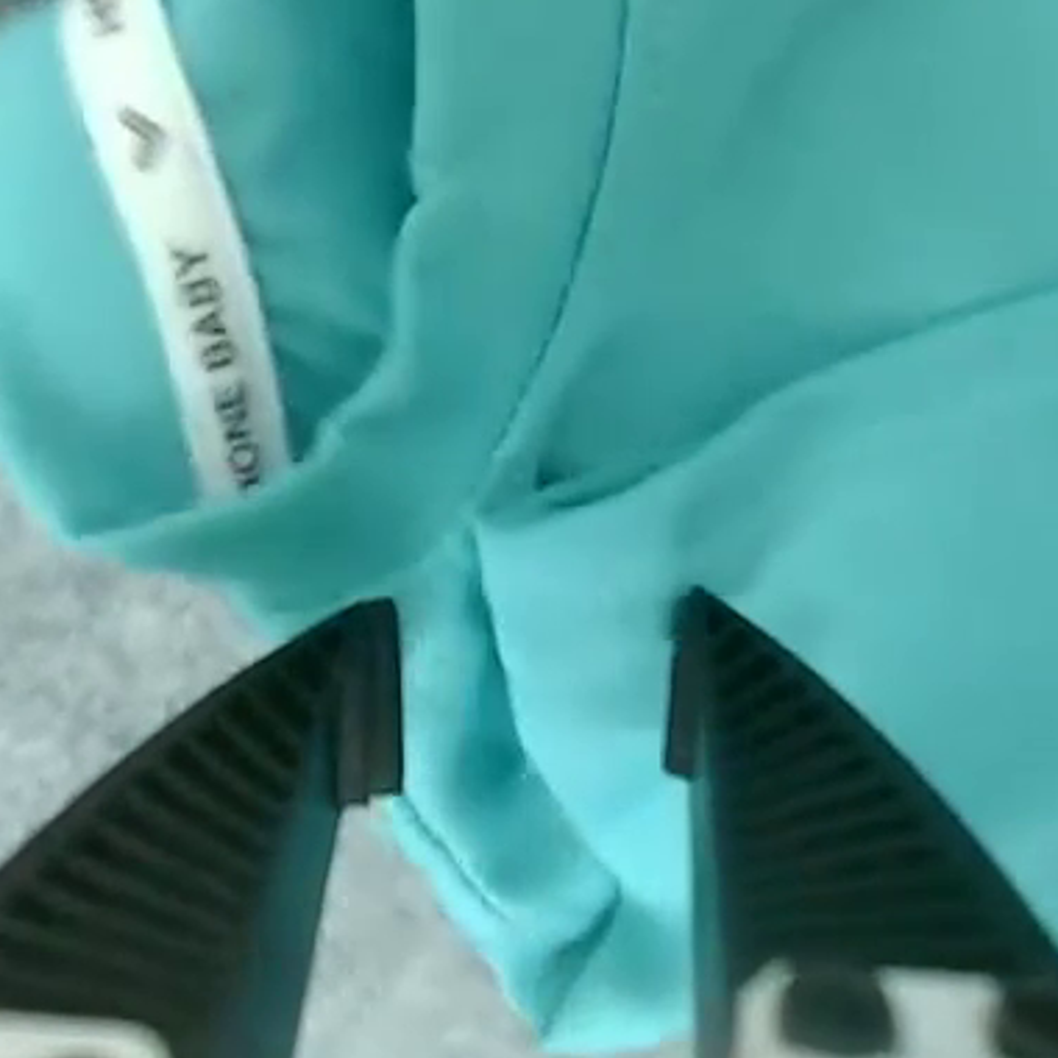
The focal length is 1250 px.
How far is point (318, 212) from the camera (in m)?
0.12
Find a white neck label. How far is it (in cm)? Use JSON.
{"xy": [193, 282], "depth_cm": 12.1}
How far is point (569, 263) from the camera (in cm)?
12.1
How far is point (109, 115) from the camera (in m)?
0.12
